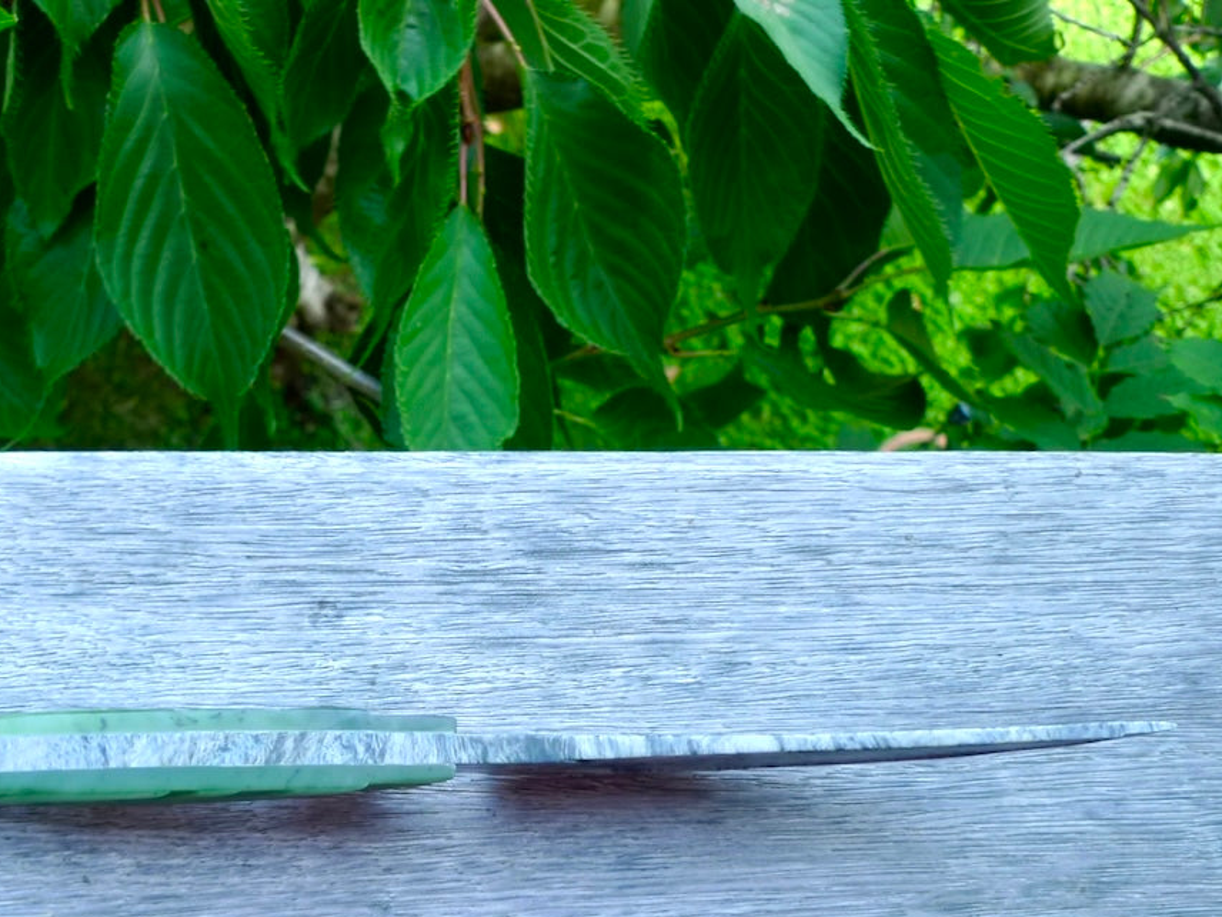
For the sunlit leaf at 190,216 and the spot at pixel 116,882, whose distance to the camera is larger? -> The sunlit leaf at 190,216 is farther.
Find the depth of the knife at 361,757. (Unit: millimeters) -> Estimated at 404 millimeters.
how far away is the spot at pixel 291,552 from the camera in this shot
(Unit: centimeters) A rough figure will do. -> That's 43 centimeters.
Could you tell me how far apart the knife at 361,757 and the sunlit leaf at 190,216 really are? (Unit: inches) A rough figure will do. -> 6 inches or so.
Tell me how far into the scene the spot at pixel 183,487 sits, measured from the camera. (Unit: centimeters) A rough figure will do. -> Roughly 43 centimeters.
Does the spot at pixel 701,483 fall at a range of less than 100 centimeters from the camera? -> Yes
